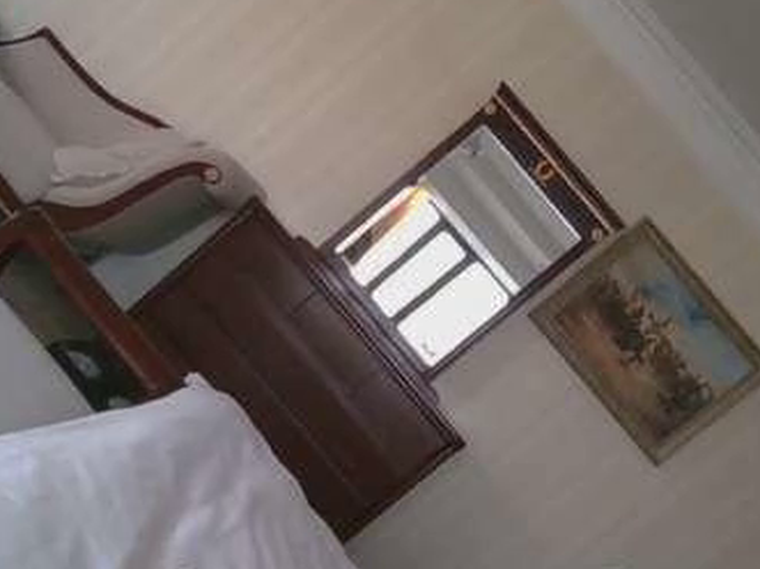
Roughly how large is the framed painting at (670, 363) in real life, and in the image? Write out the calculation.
Physical size ~ 81.9 cm
Opposite edges: (586, 264), (717, 418)
Size in the image = sqrt((717 - 586)**2 + (418 - 264)**2) = 202 px
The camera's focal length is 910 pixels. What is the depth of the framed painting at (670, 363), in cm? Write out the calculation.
Distance = focal length * physical size / size in the image = 910 * 81.9 / 202 = 369.0 cm
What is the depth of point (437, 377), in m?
3.71
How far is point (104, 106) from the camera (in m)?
3.62
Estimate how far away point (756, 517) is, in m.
3.67
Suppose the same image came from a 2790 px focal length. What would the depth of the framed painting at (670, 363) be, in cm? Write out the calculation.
Distance = focal length * physical size / size in the image = 2790 * 81.9 / 202 = 1131.2 cm
